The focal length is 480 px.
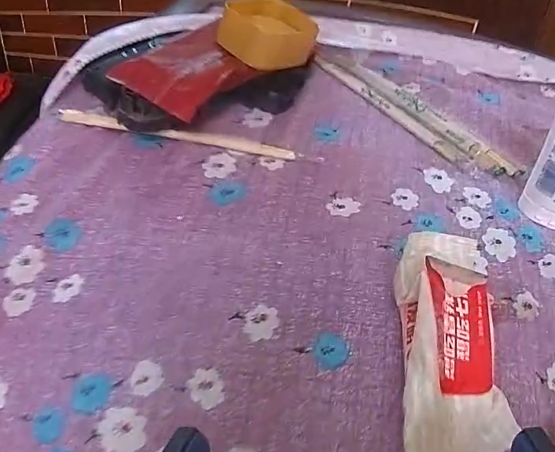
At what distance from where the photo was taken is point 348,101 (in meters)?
0.401

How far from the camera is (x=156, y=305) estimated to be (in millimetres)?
249

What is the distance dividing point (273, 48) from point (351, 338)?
8.79 inches

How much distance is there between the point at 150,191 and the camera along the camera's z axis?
0.311 metres

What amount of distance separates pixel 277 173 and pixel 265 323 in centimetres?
12.0

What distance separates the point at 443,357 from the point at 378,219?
11.8 cm

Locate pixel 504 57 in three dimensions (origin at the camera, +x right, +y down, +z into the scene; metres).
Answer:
(0.246, -0.202, 0.485)

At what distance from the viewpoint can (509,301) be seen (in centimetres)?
25.5

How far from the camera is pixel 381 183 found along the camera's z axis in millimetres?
324

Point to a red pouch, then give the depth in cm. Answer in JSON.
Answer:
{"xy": [174, 78], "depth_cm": 32.6}

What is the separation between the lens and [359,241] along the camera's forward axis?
285 mm

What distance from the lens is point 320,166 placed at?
1.102ft

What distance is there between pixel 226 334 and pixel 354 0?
2.008ft

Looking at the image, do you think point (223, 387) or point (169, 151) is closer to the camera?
point (223, 387)

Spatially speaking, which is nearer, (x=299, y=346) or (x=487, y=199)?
(x=299, y=346)

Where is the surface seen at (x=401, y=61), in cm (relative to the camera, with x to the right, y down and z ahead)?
(11.6, -16.7, 45.3)

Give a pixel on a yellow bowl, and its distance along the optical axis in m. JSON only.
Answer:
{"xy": [268, 35], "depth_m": 0.339}

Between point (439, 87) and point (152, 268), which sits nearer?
point (152, 268)

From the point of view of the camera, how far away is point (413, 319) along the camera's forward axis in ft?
0.744
